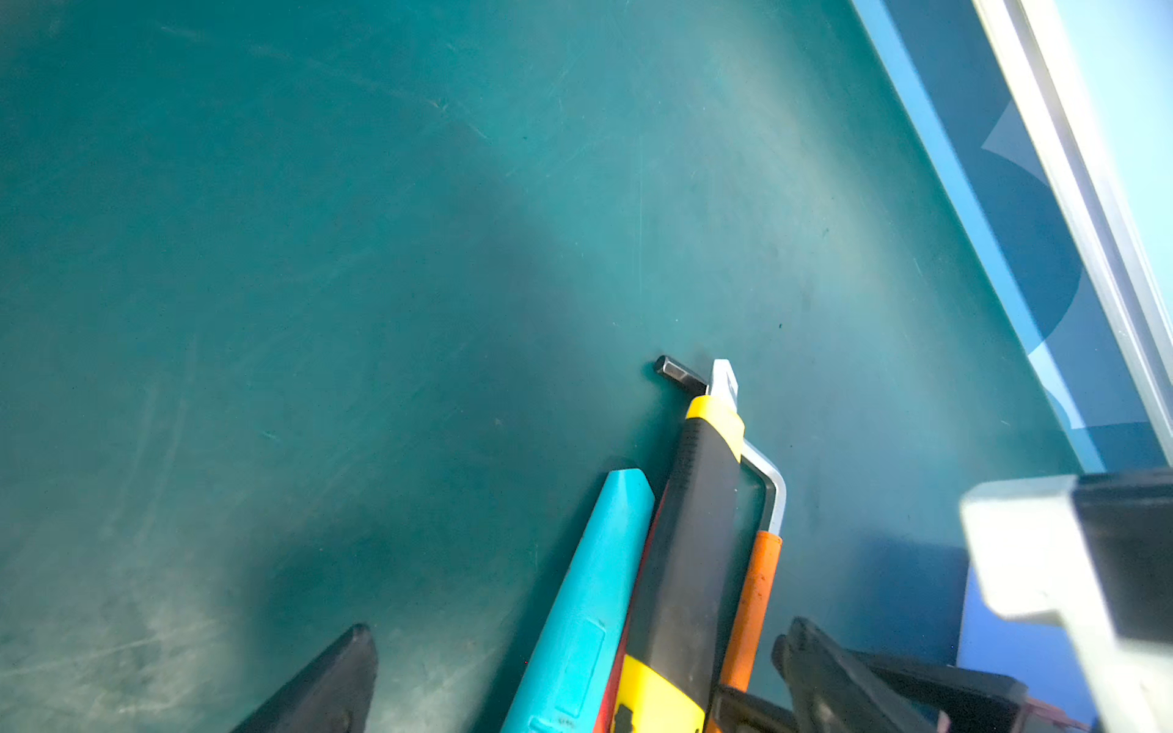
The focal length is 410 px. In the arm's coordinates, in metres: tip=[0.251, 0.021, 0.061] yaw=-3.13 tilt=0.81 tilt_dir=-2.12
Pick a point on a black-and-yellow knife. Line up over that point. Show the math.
Black-and-yellow knife: pixel (692, 539)
Spot straight below the gripper: (501, 584)
Gap right in the picture: about 0.062 m
Gap up in the picture: about 0.011 m
Picture right, in the arm's axes = (cos(yaw), sin(yaw)) = (cos(-3.13), sin(-3.13)) = (-1.000, -0.012)
Picture up, in the arm's axes = (-sin(yaw), cos(yaw)) = (0.012, -1.000)
Move = gap right * picture right + gap up * picture up = 0.062 * (-1.000, -0.012) + 0.011 * (0.012, -1.000) = (-0.062, -0.012) m
Target = tip + move = (0.251, 0.021) + (-0.062, -0.012) = (0.189, 0.009) m
Distance to move = sqrt((-0.062)^2 + (-0.012)^2) = 0.063 m
Lined up before moving (within 0.02 m)? 0.063 >= 0.02, so no
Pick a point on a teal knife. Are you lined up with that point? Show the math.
Teal knife: pixel (590, 603)
Spot straight below the gripper: (501, 584)
Gap right in the picture: about 0.027 m
Gap up in the picture: about -0.007 m
Picture right, in the arm's axes = (cos(yaw), sin(yaw)) = (cos(-3.13), sin(-3.13)) = (-1.000, -0.012)
Picture up, in the arm's axes = (-sin(yaw), cos(yaw)) = (0.012, -1.000)
Move = gap right * picture right + gap up * picture up = 0.027 * (-1.000, -0.012) + (-0.007) * (0.012, -1.000) = (-0.027, 0.007) m
Target = tip + move = (0.251, 0.021) + (-0.027, 0.007) = (0.224, 0.028) m
Distance to move = sqrt((-0.027)^2 + 0.007^2) = 0.028 m
Lined up (within 0.02 m)? 0.028 >= 0.02, so no
